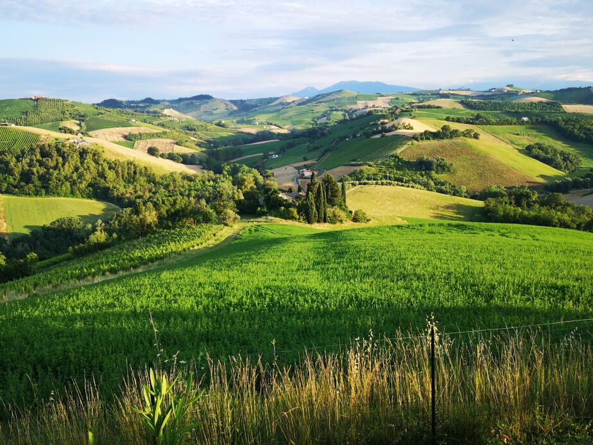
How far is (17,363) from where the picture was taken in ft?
38.8

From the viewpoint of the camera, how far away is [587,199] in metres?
74.8

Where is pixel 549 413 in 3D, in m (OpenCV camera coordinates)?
(4.25, 3.21, 7.37)

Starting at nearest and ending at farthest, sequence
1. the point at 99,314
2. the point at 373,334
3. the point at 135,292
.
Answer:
the point at 373,334, the point at 99,314, the point at 135,292

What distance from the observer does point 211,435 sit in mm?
6725

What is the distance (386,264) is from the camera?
23973 mm

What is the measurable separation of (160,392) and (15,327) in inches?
511

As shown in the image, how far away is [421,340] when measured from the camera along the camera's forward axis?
31.2 ft

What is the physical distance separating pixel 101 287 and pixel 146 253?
50.9ft

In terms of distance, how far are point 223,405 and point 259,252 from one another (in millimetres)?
23872

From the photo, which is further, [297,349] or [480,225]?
[480,225]

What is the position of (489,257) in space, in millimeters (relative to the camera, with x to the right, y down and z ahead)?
(11281, 2039, 25531)

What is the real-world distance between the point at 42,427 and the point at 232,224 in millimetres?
47134

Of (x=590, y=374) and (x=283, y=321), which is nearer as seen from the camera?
(x=590, y=374)

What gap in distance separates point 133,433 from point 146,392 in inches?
80.1

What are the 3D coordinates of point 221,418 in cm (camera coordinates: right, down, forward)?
(-120, 313, 693)

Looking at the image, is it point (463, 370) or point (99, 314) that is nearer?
point (463, 370)

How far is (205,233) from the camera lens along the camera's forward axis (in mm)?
45796

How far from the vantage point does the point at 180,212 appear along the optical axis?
61088 millimetres

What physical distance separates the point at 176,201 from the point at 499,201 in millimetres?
53186

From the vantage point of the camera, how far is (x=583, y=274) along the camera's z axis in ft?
65.4

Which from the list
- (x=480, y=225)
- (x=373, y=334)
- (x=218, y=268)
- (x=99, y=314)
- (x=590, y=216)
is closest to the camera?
(x=373, y=334)

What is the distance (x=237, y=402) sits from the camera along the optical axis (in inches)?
275
